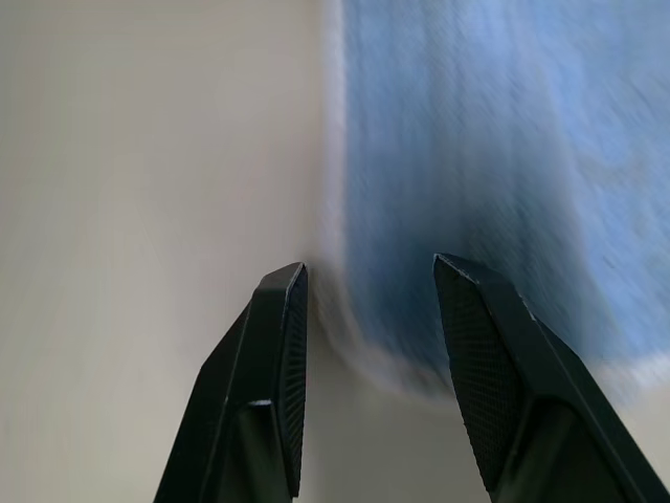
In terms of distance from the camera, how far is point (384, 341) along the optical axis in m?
0.10

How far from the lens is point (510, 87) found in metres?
0.11

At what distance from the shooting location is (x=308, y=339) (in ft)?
0.32

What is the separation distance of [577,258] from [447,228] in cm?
3.2

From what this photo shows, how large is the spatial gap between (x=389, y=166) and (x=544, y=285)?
4.9 centimetres

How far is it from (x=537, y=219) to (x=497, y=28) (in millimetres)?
60

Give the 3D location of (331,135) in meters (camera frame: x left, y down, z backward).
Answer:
(0.000, -0.032, -0.113)

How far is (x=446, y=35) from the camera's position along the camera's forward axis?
0.12 meters

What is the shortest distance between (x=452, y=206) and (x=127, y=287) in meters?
0.09

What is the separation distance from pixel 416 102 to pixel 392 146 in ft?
0.05

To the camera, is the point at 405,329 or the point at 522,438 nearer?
the point at 522,438

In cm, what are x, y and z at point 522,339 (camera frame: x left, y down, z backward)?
(-3.0, 1.4, -6.3)

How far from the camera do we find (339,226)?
10.6cm

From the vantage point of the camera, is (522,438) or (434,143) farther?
(434,143)

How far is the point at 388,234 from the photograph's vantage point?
4.23 inches

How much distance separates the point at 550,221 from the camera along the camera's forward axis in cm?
10.3

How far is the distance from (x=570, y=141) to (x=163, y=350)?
11.8 centimetres

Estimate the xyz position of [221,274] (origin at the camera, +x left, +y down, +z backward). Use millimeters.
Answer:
(27, 6, -105)

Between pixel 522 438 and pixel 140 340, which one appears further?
pixel 140 340

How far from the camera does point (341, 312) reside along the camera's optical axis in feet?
0.33

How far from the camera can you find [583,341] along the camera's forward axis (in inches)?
3.82
